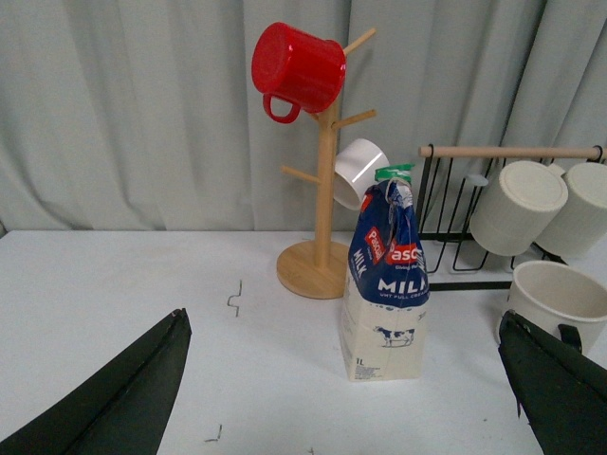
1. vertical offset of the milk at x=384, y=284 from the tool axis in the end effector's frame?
Down by 12.6 cm
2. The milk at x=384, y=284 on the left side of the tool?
Nope
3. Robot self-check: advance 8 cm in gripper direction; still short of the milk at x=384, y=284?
Yep
